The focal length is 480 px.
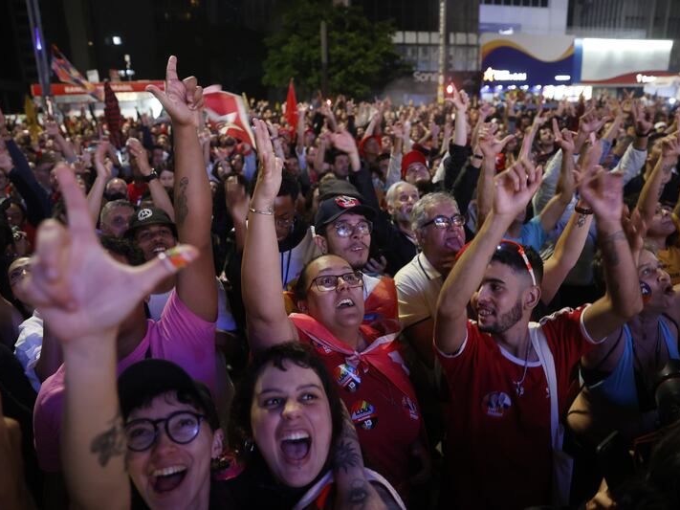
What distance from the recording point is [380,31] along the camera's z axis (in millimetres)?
30387

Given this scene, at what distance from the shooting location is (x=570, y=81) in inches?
1536

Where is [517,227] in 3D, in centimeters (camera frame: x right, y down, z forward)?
(132, -21, 357)

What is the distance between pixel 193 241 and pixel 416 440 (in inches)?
54.1

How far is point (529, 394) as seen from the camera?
207 cm

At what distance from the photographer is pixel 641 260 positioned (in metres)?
2.50

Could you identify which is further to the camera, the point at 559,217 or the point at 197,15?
the point at 197,15

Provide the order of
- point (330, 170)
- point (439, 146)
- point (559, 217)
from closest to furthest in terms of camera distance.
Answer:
1. point (559, 217)
2. point (330, 170)
3. point (439, 146)

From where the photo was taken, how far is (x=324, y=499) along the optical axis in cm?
155

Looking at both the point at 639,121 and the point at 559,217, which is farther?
the point at 639,121

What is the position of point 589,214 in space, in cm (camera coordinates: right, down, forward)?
(127, -20, 245)

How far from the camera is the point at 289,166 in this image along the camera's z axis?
22.5ft

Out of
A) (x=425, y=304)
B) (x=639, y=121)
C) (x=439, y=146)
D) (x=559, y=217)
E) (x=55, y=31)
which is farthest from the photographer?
(x=55, y=31)

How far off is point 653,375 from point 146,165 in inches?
149

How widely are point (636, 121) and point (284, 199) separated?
4.41 metres

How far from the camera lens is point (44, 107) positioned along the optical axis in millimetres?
16131

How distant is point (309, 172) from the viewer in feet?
24.6

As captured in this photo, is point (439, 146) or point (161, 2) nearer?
point (439, 146)

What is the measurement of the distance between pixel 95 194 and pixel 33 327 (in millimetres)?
1039

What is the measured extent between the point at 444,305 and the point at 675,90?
25.4m

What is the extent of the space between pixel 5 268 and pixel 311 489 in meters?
2.78

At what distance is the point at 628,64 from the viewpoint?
41.3 metres

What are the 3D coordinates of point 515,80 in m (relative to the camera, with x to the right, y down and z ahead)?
(13.41, -13.27, 36.68)
